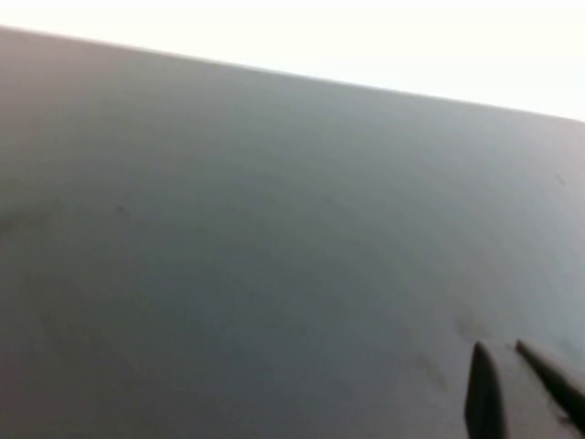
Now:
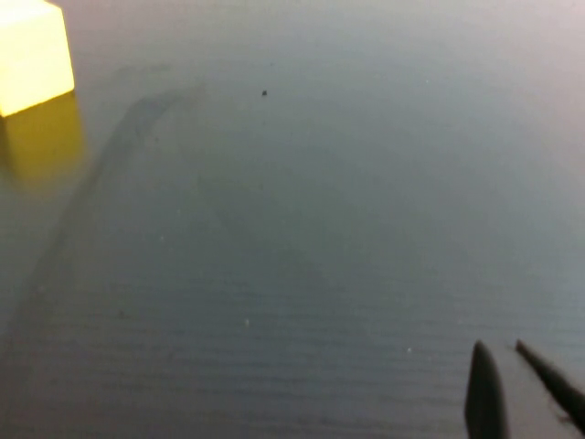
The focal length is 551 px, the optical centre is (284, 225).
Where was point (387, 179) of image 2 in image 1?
[246, 312]
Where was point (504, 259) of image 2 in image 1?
[350, 390]
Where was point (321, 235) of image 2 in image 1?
[177, 377]
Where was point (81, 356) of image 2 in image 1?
out of view
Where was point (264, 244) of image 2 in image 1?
[117, 391]
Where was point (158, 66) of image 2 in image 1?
[21, 197]
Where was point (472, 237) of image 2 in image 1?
[322, 368]
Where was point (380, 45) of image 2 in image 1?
[247, 174]
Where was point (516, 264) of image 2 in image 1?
[362, 394]
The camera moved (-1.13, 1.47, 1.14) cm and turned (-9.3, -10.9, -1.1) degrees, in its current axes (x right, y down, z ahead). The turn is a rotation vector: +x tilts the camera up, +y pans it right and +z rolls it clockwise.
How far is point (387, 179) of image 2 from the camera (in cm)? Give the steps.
Match in image 1: (246, 312)
Lens distortion: small
Without the rotation = (246, 312) rotated by (9.3, 10.9, 1.1) degrees = (350, 222)
Shift in y = 222 − 179 = 43 px
Pixels from centre = 222 − 225 = -3 px
Depth = (focal length × move down − pixels from centre × move ahead) ÷ shift = (551 × 1.47 − (-3) × 1.14) ÷ 43 = (809.97 − (-3.42)) ÷ 43 = 813.39 ÷ 43 = 18.9 cm
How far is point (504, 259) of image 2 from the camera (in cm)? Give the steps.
Match in image 1: (350, 390)
Lens distortion: small
Without the rotation = (350, 390) rotated by (9.3, 10.9, 1.1) degrees = (454, 303)
Shift in x = 454 − 504 = -50 px
Pixels from centre = 454 − 284 = 170 px
Depth = (focal length × move right − pixels from centre × move ahead) ÷ shift = (551 × (-1.13) − 170 × 1.14) ÷ (-50) = (-622.63 − 193.8) ÷ (-50) = -816.43 ÷ (-50) = 16.3 cm
